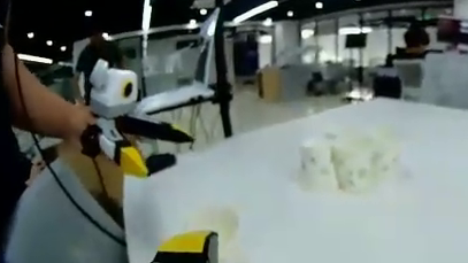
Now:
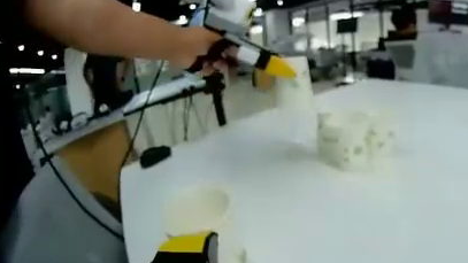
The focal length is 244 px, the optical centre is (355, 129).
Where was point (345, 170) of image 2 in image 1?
[350, 192]
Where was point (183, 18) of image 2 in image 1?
[193, 23]
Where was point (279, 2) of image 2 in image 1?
[290, 14]
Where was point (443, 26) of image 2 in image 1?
[451, 45]
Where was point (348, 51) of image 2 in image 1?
[356, 66]
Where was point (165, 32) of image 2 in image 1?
moved
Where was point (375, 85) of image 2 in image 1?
[382, 105]
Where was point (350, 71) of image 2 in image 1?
[356, 86]
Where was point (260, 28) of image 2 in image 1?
[269, 38]
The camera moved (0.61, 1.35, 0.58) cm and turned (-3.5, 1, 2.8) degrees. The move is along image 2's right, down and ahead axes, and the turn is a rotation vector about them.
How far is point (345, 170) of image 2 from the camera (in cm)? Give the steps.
Match in image 1: (350, 192)
Lens distortion: small
Corrected for the turn = (350, 192) rotated by (3.5, -1, -2.8) degrees = (349, 177)
Parallax in y = 177 − 170 = 7 px, too small to triangulate
Depth by eye ≈ 41.4 cm
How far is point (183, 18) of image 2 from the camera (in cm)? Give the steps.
Match in image 1: (193, 23)
Lens distortion: too large to triangulate
Depth by eye ≈ 484.6 cm
